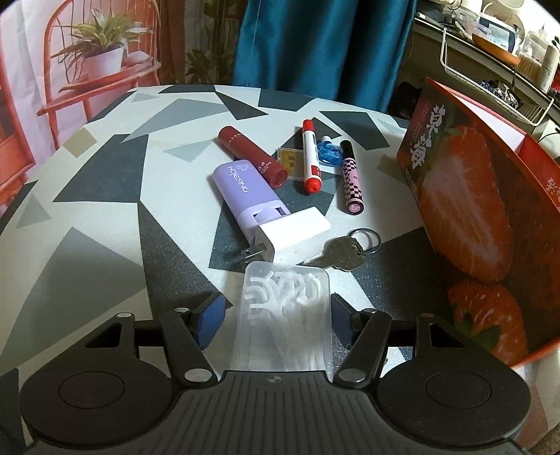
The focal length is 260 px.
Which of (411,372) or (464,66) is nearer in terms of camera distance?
(411,372)

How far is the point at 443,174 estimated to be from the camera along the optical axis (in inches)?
8.44

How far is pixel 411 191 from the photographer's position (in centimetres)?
28.4

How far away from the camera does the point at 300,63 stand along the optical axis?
0.420 metres

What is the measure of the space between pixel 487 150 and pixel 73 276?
0.338 metres

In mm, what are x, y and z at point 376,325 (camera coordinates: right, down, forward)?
(36, 32, 86)

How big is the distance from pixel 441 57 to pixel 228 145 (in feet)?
2.029

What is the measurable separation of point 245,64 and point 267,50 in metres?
0.052

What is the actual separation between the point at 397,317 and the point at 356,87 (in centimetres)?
48.8

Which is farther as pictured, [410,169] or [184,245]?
[410,169]

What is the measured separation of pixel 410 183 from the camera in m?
0.286

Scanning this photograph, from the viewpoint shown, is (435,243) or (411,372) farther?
(435,243)

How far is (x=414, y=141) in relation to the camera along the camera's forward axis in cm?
27.7

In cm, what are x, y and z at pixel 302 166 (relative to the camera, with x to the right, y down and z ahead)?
(2.9, -7.5, 27.3)

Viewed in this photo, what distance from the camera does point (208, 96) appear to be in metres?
0.395

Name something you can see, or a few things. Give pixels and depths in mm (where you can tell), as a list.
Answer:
- ring (375, 234)
- clear floss-pick case (285, 315)
- patterned table (105, 224): 193 mm

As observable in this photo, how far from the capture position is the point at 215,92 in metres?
0.414

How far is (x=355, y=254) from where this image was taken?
20.8 centimetres
